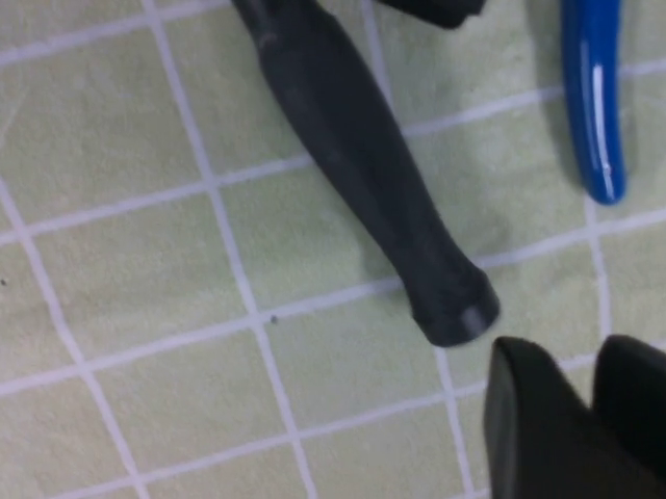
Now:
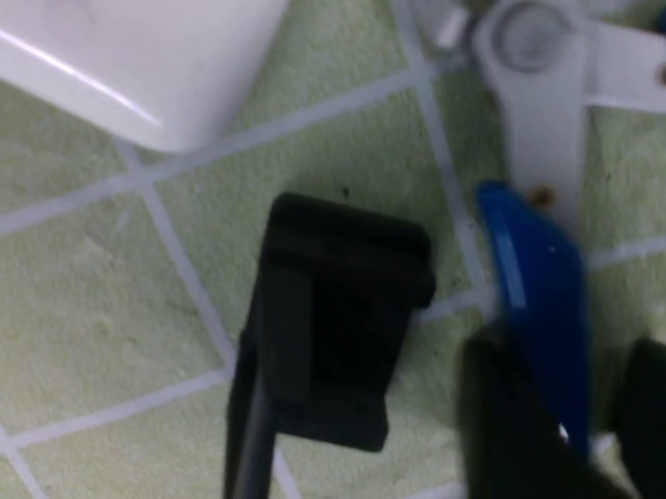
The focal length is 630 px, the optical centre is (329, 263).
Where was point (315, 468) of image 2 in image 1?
[405, 86]
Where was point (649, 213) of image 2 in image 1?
out of view
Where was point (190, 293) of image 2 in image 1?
out of view
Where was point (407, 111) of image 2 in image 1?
out of view
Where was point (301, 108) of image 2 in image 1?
out of view
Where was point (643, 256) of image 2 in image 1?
out of view
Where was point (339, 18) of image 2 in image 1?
out of view
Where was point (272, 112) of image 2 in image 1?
out of view
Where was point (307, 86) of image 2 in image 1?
out of view
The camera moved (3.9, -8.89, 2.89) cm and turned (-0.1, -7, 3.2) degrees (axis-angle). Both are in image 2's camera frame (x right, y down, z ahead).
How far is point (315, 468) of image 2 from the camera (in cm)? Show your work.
In image 1: (405, 86)
Lens distortion: small
Corrected for the turn = (405, 86) rotated by (0.1, 7, -3.2) degrees = (474, 75)
Shift in y = 75 - 468 = -393 px
Pixels from centre = 75 - 263 = -188 px
Depth = (focal length · move down - pixels from centre · move ahead) / shift = (630 · (-8.89) - (-188) · 2.89) / (-393) = (-5600.7 - (-543.32)) / (-393) = -5057.38 / (-393) = 12.9 cm
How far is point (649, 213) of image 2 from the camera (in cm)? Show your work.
In image 1: out of view, so can't triangulate
Depth ≈ 11.0 cm
